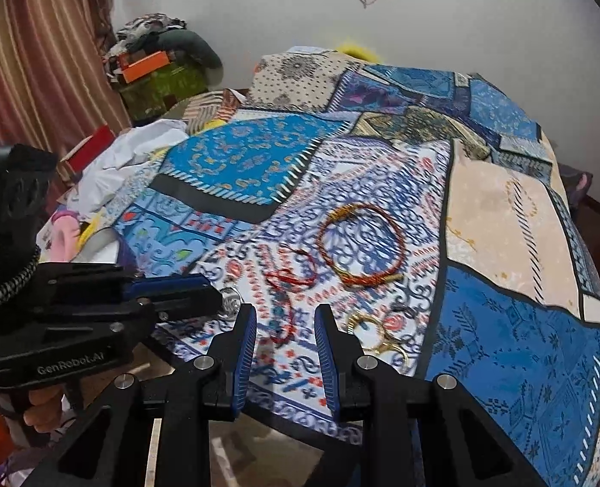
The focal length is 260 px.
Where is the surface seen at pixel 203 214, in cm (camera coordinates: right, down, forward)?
(-10.9, -3.3, 28.4)

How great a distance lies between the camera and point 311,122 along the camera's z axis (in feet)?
1.396

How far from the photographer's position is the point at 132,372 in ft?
0.392

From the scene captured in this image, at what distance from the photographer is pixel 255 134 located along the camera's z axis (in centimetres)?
37.1

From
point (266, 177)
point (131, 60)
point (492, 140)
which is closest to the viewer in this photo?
point (266, 177)

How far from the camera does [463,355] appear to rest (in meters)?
0.120

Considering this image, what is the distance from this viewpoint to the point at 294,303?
159 mm

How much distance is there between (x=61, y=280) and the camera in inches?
4.49

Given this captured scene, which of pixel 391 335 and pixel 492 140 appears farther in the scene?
pixel 492 140

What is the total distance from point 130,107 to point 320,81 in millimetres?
1520

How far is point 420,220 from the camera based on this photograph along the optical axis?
196 millimetres

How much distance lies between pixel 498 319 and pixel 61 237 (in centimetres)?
90.8

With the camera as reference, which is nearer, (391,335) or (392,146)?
(391,335)

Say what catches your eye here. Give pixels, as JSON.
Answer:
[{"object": "thin red cord bracelet", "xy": [290, 277]}]

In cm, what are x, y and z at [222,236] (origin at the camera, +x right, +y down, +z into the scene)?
(-7.5, -0.8, 25.2)

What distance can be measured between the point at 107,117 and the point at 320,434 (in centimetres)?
199.8

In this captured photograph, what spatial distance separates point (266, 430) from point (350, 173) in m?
0.233

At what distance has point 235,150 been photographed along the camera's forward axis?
1.134 ft
